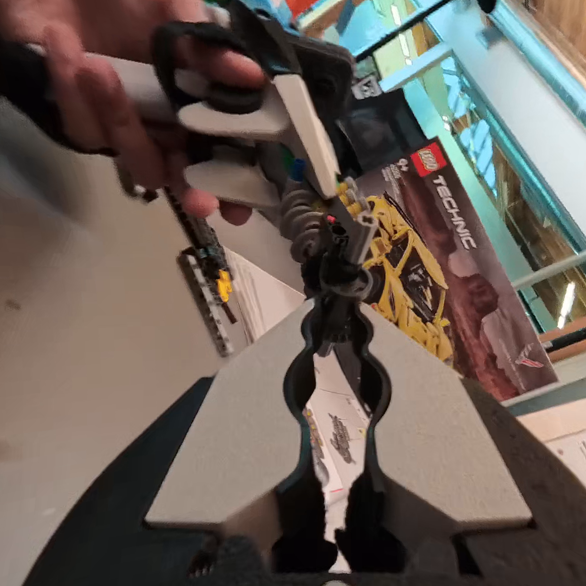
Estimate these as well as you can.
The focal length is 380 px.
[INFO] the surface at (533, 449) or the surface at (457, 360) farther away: surface at (457, 360)
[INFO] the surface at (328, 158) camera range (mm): 180
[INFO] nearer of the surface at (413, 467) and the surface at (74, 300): surface at (413, 467)
